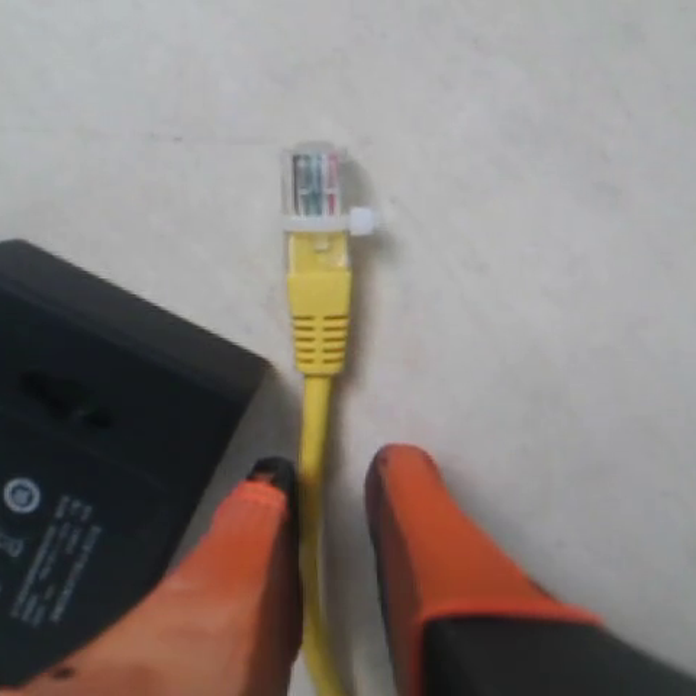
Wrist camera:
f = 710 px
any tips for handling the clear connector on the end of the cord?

hold it gently and don't yank the cord

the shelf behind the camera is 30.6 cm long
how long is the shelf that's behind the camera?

30.6 cm

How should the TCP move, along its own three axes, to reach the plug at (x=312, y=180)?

Left by 0.4 centimeters, then up by 5.4 centimeters, then forward by 1.8 centimeters

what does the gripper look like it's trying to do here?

it seems to be lining up to grab the yellow cable between its fingers.

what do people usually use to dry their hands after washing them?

a towel

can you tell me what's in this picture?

two orange and black gripper fingers are on either side of a yellow cable with a clear plastic connector, next to a black device on a pale surface.

